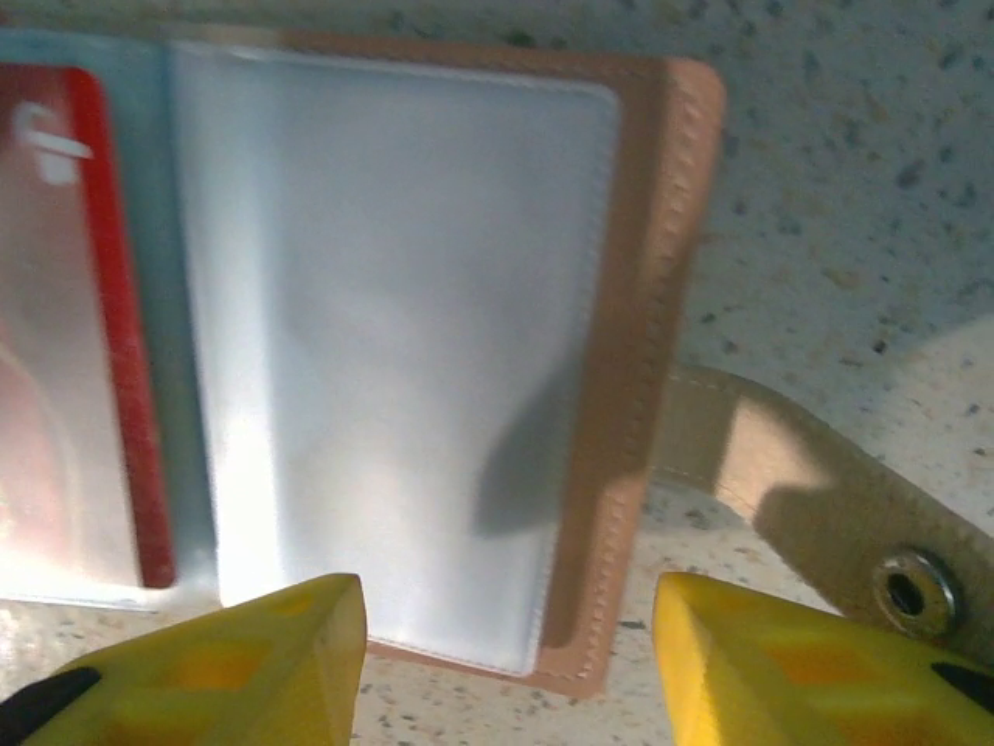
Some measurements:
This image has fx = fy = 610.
In pixel coordinates, is x of the red credit card at (117, 311) minus x of the metal snap positive or negative?
[A] positive
[B] negative
B

If the photo were rotated a quarter turn clockwise, would the metal snap end up nearer the bottom or top?
[A] bottom
[B] top
A

Judging by the camera image, is 'the gripper is not to the left of the red credit card at (117, 311)' true or false?
[A] true
[B] false
A

